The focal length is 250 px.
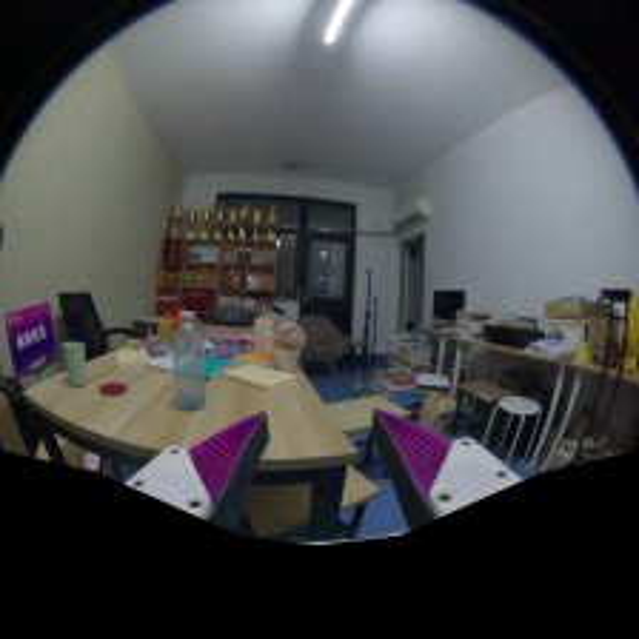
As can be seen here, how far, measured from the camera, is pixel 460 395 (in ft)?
5.38

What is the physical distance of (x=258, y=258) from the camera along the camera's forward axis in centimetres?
354.3

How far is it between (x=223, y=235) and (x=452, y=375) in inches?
139.83

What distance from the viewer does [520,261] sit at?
1609mm

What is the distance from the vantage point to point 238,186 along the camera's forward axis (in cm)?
353.5

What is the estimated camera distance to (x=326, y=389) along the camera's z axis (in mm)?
2856

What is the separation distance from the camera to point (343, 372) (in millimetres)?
3609

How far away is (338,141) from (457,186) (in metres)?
1.64

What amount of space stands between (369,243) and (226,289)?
249.9 centimetres

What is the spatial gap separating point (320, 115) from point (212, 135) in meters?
1.40

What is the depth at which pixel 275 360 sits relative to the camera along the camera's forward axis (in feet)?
2.88

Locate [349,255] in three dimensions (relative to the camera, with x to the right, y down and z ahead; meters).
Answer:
(0.481, -1.066, 4.127)

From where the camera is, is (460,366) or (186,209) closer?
(460,366)

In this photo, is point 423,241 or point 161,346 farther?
point 423,241

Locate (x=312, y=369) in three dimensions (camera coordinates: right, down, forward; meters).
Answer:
(-0.128, 0.750, 3.597)

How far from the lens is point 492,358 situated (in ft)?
6.75

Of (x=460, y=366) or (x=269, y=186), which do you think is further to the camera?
(x=269, y=186)

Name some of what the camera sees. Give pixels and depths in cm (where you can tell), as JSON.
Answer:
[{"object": "clear water bottle", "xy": [189, 369]}, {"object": "papers", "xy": [261, 375], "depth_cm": 74.2}, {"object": "green cup", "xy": [75, 363]}, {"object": "shelf", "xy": [218, 263], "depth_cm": 330.6}]
